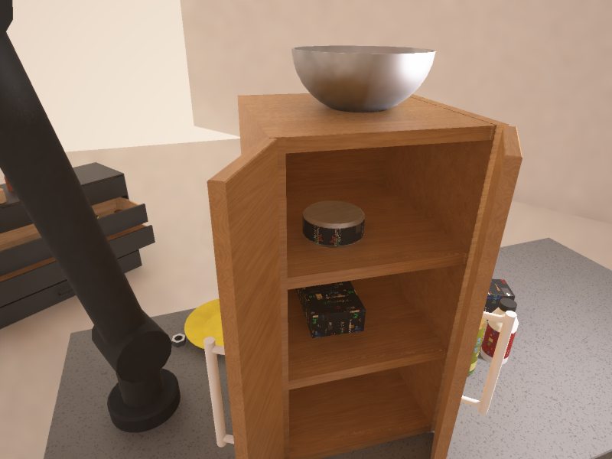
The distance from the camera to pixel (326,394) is 73.4 cm.
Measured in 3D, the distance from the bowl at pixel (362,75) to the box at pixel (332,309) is 33.6 cm.
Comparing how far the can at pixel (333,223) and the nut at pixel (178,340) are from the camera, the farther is the nut.
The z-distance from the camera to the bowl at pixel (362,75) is 45.4 cm.
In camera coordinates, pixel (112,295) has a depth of 57.8 cm.
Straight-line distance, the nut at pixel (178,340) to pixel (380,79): 66.6 cm.
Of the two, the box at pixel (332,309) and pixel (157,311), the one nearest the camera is the box at pixel (332,309).
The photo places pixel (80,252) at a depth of 52.7 cm.
